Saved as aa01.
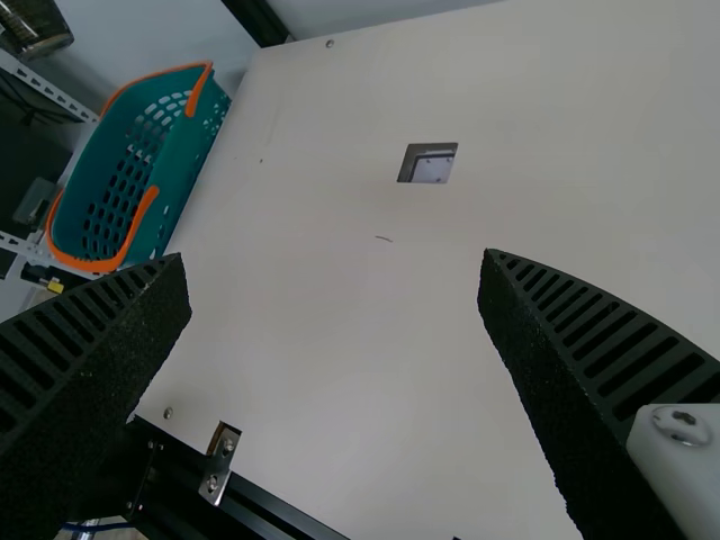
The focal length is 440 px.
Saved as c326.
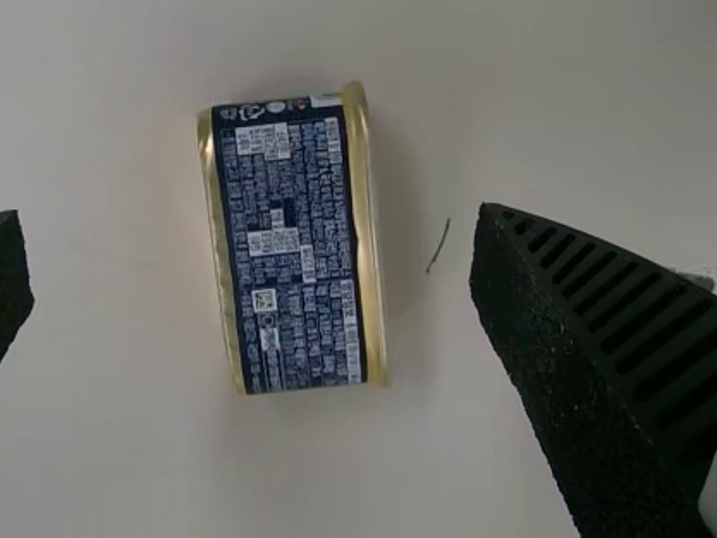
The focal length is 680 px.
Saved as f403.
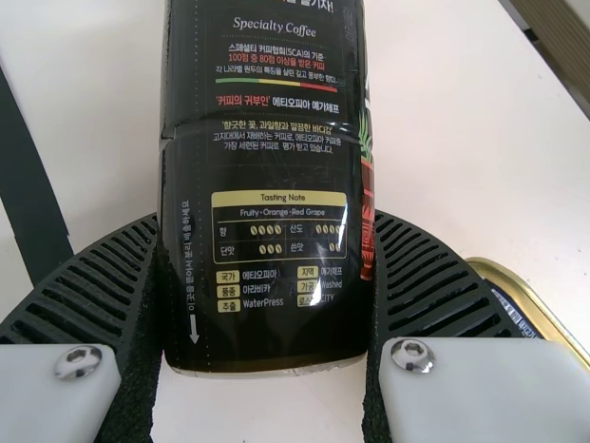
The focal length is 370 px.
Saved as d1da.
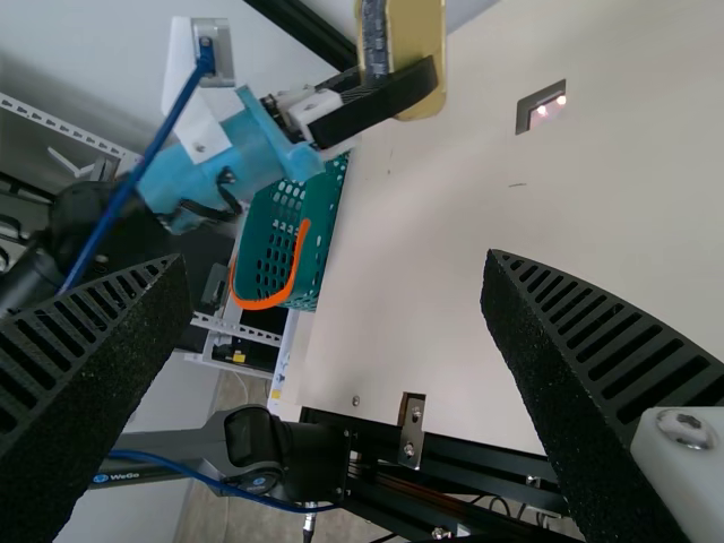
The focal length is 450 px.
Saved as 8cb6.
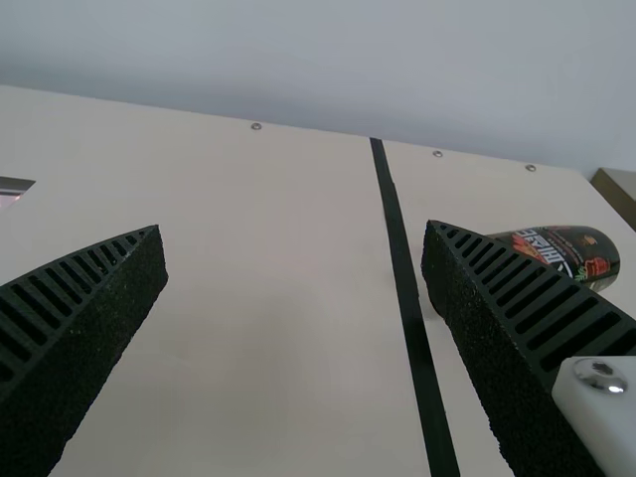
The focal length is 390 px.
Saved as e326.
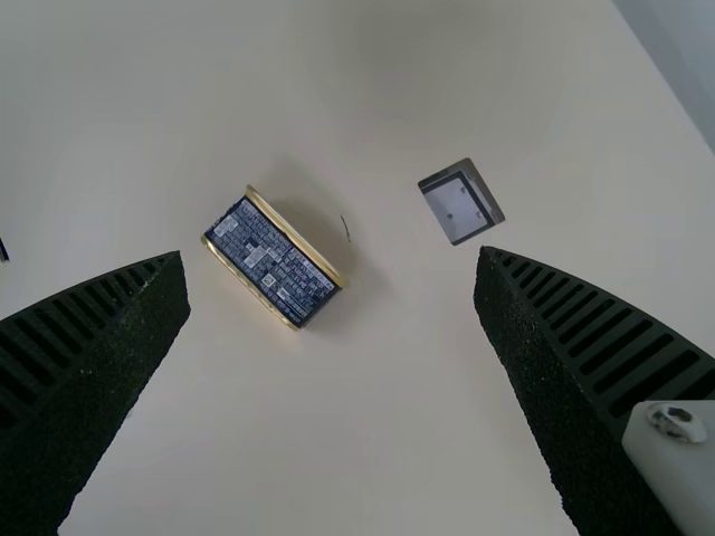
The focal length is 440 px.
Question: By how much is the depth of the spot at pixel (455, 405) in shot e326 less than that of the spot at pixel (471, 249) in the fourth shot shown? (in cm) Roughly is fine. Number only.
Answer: 20

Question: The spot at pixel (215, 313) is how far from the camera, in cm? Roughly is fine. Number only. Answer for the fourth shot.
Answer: 133

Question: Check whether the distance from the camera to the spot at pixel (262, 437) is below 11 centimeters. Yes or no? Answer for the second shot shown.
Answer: No.

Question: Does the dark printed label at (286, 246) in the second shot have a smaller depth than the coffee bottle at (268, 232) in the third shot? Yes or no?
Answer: No.

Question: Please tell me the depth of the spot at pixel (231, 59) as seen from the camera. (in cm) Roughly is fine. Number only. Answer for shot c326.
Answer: 24

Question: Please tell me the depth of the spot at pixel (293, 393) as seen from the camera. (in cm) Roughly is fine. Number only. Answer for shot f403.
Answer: 16

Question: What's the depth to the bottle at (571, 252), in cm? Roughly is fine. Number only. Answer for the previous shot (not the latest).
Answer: 31

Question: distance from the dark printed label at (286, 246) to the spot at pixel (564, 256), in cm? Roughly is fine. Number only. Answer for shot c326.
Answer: 11

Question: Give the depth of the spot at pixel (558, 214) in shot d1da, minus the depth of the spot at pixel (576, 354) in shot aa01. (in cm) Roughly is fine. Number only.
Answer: 37

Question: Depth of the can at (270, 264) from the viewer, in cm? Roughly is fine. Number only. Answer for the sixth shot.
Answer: 29

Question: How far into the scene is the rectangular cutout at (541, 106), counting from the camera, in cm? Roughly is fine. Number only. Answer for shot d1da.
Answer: 52

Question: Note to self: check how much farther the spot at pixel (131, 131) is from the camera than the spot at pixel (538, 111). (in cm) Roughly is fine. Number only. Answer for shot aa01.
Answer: 41

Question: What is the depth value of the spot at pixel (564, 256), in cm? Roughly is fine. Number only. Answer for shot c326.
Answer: 10

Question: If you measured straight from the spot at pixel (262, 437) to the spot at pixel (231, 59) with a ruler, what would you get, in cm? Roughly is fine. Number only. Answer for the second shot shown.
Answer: 15

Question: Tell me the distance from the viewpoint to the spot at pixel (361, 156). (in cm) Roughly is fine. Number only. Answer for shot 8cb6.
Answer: 51

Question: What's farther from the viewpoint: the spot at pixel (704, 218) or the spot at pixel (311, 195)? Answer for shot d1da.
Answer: spot at pixel (311, 195)

